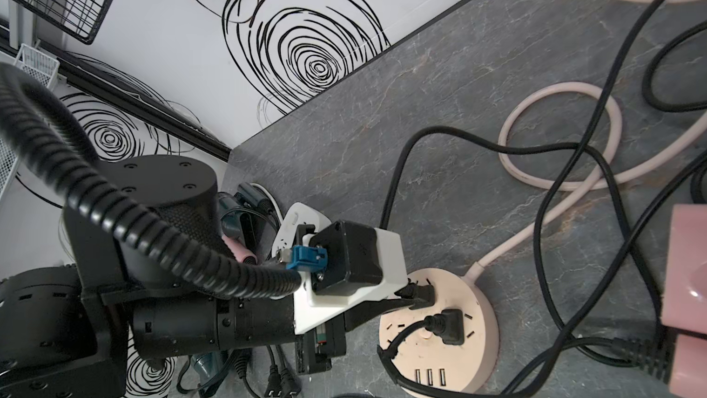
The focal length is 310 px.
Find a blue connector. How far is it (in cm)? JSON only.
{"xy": [307, 258], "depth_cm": 15.2}
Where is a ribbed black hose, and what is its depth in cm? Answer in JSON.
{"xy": [12, 99], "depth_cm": 8.4}
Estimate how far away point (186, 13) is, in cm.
54.1
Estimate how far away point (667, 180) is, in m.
0.222
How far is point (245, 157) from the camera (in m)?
0.768
